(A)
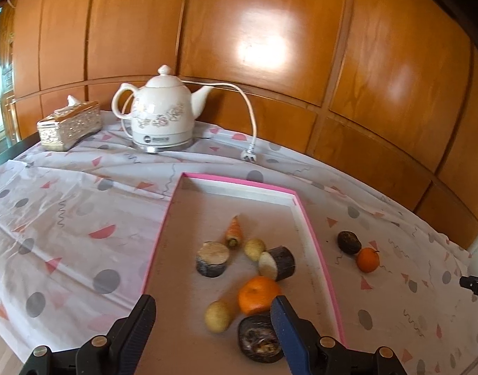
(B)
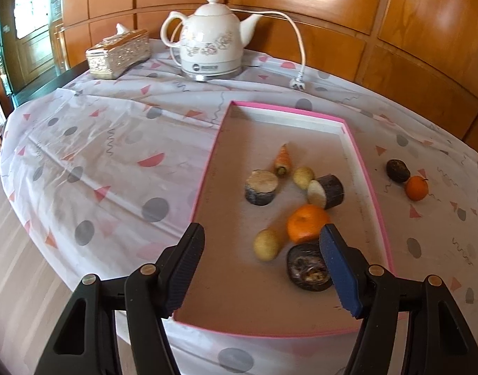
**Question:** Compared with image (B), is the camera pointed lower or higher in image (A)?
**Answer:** higher

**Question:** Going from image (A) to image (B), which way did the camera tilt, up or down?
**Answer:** down

